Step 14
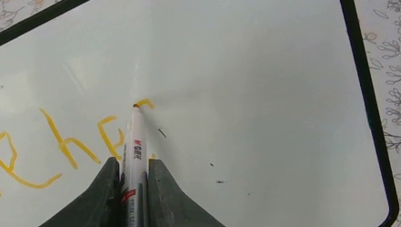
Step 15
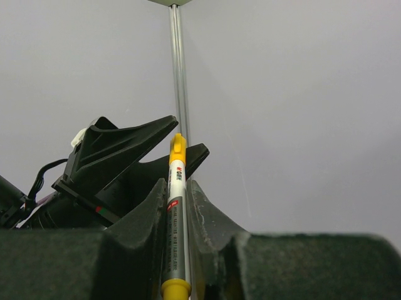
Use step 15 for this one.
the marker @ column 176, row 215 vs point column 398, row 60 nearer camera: The marker @ column 176, row 215
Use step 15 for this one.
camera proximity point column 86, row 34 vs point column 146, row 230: Point column 146, row 230
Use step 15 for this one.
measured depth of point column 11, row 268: 1.2 in
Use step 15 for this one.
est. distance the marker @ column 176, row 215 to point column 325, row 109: 25.1 in
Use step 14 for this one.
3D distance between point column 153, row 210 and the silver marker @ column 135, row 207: 0.7 in
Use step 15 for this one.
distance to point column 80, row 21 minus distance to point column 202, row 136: -9.0 in
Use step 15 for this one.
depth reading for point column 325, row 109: 26.2 in
